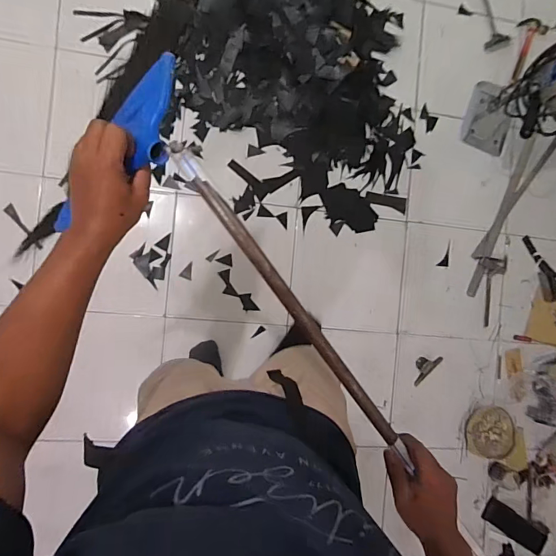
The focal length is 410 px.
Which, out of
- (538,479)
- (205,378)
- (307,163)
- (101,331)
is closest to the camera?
(205,378)

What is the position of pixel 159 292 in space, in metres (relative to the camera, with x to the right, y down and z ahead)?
(-0.376, 0.046, 1.288)

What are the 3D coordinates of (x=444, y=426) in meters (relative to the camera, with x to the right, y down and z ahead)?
(0.591, 0.525, 1.436)

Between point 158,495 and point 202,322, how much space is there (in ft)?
3.349

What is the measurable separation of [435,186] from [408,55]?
457 mm

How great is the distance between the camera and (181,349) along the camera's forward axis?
128.6 cm

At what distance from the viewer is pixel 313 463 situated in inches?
15.50

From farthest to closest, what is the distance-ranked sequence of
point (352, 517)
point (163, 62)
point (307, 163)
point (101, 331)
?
point (307, 163) → point (101, 331) → point (163, 62) → point (352, 517)

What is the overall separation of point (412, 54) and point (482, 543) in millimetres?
1775

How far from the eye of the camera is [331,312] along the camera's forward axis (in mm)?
1382

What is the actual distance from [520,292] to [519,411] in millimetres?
430

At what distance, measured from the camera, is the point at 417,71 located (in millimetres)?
1409

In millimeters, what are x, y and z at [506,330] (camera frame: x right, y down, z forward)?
(839, 194, 1489)

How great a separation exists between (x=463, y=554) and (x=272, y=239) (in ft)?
3.292

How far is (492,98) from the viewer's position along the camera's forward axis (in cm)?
143.8

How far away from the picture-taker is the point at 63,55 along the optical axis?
1233 millimetres

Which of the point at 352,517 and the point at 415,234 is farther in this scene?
the point at 415,234

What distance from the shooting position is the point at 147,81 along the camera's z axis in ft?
1.465

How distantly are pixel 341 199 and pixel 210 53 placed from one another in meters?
0.627

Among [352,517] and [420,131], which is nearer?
[352,517]

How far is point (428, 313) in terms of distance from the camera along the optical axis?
1.452 metres

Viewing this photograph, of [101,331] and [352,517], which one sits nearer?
[352,517]

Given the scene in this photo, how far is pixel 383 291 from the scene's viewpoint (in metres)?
1.422
